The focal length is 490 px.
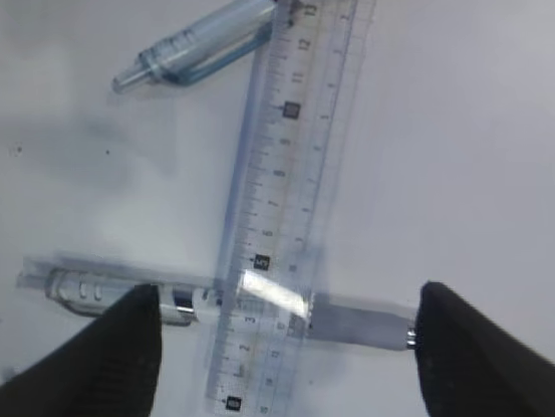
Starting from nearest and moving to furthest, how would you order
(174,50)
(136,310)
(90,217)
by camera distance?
(136,310)
(174,50)
(90,217)

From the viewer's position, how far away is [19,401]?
74 mm

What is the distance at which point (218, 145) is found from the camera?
16.6 centimetres

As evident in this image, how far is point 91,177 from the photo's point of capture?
170 mm

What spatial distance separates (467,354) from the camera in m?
0.092

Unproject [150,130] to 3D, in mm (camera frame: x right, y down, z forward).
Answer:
(-43, -27, 166)

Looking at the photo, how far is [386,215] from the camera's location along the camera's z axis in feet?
0.551

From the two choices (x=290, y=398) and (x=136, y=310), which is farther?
(x=290, y=398)

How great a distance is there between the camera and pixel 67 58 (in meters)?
0.163

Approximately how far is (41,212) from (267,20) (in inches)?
3.98

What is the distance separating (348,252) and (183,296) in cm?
5.8

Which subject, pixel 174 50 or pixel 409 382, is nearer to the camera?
pixel 174 50

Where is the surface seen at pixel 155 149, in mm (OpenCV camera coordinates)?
(-42, -20, 168)

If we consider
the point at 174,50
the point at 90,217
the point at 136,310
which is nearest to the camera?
the point at 136,310

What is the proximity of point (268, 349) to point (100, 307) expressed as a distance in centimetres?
5.9

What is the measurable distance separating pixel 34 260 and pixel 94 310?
2.9cm

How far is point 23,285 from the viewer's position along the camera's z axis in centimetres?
17.8

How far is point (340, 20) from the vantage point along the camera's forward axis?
15.0 centimetres

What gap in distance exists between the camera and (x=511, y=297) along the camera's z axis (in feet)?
0.562

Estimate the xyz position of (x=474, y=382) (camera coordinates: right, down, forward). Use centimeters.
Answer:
(3.5, 3.1, 9.0)

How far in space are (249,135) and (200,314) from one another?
6.3 centimetres

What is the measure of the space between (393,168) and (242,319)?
7.2 cm
